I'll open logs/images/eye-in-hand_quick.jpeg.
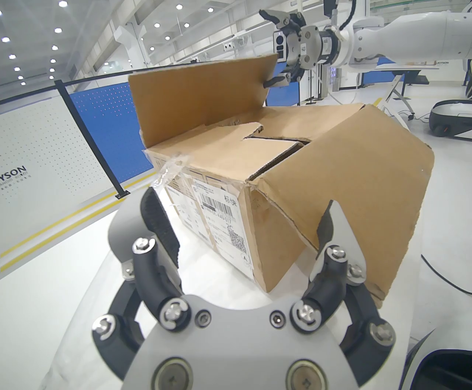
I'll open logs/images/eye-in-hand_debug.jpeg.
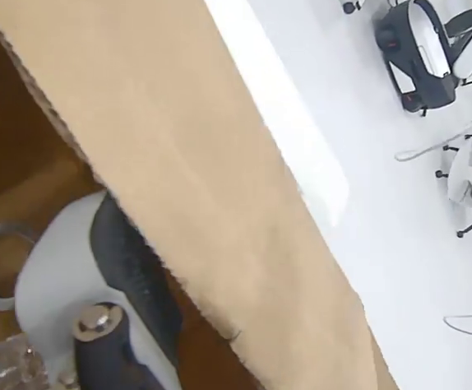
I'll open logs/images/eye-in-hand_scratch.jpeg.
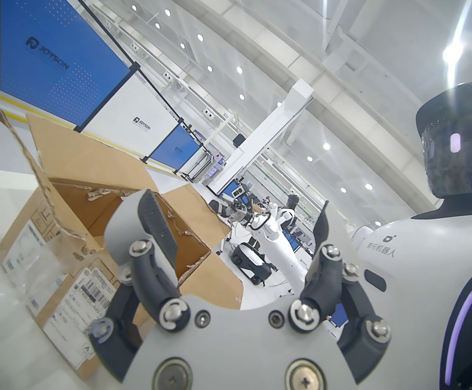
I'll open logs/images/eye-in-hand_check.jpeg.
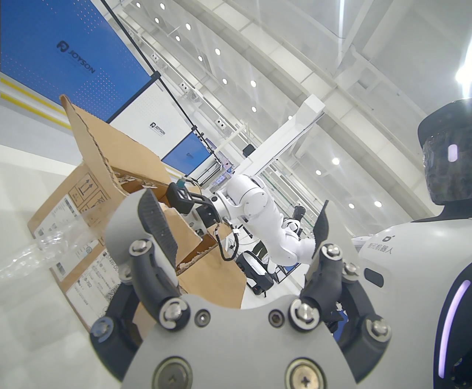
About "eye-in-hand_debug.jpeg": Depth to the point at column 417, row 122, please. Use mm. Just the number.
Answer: 2696
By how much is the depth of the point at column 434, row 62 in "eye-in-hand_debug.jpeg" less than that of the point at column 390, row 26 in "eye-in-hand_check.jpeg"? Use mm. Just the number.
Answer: 675
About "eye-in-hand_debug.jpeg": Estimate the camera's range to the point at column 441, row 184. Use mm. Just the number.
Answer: 2784
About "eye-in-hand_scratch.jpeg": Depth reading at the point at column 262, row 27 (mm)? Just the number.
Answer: 4512
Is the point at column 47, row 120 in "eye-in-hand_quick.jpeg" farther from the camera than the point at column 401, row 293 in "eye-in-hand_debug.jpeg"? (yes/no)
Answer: no
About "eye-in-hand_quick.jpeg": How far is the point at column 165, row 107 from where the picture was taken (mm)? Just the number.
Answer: 254
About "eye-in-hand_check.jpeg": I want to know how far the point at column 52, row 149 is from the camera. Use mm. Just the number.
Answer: 1428
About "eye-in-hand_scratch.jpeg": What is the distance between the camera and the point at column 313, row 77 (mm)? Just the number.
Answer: 4424
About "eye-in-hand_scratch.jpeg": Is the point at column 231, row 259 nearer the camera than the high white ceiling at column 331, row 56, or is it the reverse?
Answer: point at column 231, row 259
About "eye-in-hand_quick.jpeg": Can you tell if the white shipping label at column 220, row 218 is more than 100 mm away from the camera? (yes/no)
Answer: yes
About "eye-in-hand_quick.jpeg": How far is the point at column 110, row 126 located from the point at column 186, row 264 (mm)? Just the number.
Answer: 2094
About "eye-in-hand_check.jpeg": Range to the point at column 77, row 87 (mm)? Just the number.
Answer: 1715
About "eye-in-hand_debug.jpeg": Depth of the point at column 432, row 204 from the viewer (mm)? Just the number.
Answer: 2602
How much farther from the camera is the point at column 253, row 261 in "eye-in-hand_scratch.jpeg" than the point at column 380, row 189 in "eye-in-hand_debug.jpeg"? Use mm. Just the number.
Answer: 694
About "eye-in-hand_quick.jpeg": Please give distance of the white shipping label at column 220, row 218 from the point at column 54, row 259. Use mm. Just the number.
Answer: 416
